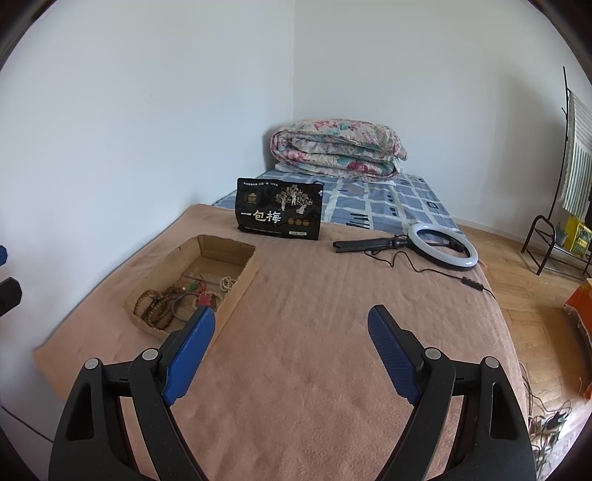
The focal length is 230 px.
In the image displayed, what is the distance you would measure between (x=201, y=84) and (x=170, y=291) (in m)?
0.694

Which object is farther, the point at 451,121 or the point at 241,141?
the point at 451,121

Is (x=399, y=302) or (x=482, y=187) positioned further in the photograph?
(x=482, y=187)

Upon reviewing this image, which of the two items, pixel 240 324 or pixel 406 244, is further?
pixel 406 244

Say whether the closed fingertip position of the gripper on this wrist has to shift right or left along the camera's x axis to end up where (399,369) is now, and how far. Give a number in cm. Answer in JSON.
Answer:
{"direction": "right", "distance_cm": 4.2}

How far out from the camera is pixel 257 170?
1199mm

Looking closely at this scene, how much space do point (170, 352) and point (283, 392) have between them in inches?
10.08

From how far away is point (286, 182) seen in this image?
1.856ft

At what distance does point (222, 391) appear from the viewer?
0.266 meters

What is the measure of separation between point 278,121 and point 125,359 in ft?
4.691

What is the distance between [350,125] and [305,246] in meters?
0.817

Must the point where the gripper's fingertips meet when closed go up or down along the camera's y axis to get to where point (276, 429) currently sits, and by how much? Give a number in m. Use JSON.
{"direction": "down", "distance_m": 0.197}

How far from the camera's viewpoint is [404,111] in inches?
48.90

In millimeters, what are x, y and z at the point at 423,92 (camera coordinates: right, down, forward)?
(912, -1066, 1117)

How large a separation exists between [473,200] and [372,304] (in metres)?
1.656

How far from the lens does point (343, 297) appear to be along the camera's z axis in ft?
1.423

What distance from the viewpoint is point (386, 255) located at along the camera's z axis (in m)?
0.557

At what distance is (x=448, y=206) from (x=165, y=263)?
1.849 meters

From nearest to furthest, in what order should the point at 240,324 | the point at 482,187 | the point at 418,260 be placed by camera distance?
the point at 240,324 → the point at 418,260 → the point at 482,187

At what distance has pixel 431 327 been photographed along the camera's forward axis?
0.354 metres

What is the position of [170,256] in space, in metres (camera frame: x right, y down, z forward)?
(-0.257, 0.022, 0.433)

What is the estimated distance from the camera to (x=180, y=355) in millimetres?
75

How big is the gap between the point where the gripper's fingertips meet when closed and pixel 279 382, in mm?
221

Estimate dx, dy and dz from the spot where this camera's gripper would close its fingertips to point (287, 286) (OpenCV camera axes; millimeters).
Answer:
(-10, 46, 328)

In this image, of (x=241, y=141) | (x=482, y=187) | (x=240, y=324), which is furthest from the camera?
(x=482, y=187)

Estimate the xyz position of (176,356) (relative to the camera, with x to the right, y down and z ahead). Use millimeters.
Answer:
(-45, 43, 73)

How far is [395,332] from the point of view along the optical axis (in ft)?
0.289
